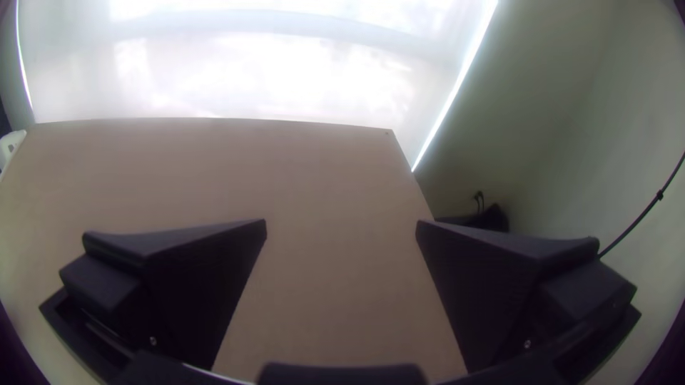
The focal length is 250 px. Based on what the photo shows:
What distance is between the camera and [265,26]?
54.2cm

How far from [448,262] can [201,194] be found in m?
0.376

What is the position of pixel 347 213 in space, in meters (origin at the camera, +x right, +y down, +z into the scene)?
(0.008, 0.081, 0.391)

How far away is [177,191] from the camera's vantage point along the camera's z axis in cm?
33.4

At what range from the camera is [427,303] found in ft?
0.985

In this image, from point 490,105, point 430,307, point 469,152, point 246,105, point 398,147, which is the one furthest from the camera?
point 469,152

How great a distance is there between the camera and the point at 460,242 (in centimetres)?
7.3

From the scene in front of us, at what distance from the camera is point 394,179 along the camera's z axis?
473 mm

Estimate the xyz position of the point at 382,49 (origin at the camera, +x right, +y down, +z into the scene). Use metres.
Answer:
(0.110, -0.322, 0.635)

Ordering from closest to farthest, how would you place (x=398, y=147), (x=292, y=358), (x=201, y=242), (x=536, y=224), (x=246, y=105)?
1. (x=201, y=242)
2. (x=292, y=358)
3. (x=398, y=147)
4. (x=246, y=105)
5. (x=536, y=224)

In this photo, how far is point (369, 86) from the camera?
71.8cm

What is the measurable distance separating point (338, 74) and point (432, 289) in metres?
0.592

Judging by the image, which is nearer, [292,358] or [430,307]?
[292,358]

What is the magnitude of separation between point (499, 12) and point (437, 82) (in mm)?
335

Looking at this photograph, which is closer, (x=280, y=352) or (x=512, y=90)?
(x=280, y=352)

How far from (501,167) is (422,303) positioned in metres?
1.129

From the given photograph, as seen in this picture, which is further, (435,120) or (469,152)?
(469,152)

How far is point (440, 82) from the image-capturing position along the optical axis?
73.4 cm

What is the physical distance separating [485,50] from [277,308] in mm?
881

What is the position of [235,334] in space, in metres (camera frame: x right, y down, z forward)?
(-0.128, 0.204, 0.218)

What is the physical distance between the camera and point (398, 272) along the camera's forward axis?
0.331m

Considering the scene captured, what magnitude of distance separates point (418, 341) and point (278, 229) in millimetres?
258

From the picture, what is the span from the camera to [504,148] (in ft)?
3.360
